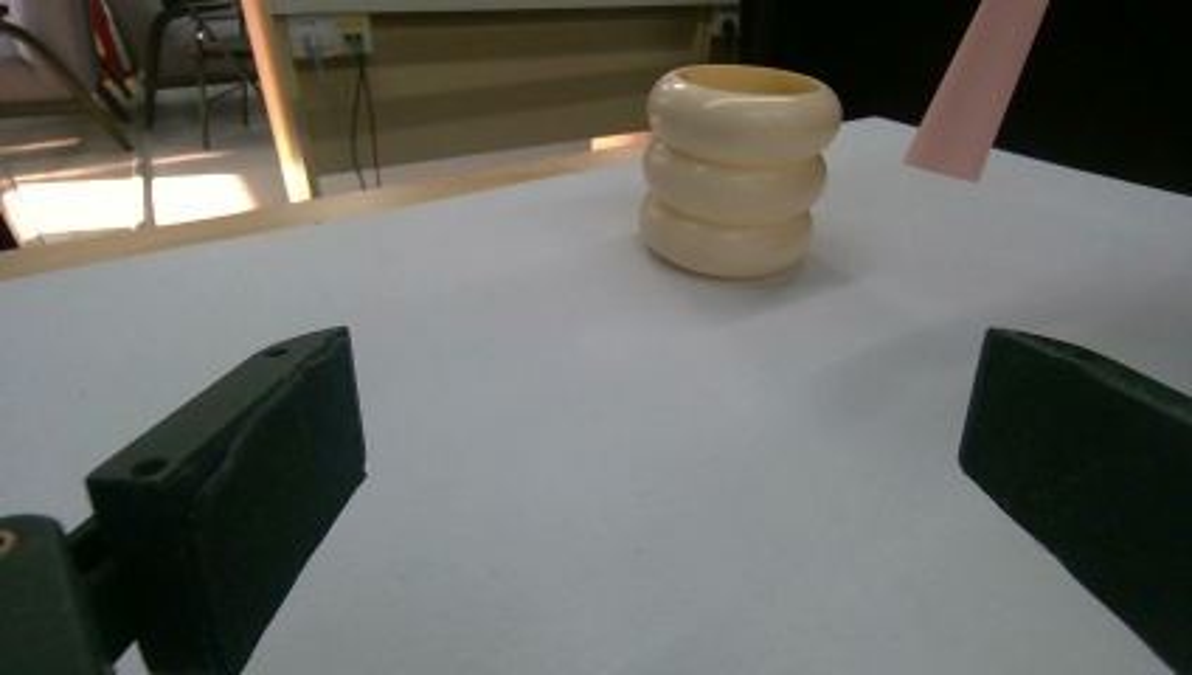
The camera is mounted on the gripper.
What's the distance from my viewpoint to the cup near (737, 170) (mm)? 313 mm
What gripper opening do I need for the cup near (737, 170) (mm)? 97 mm
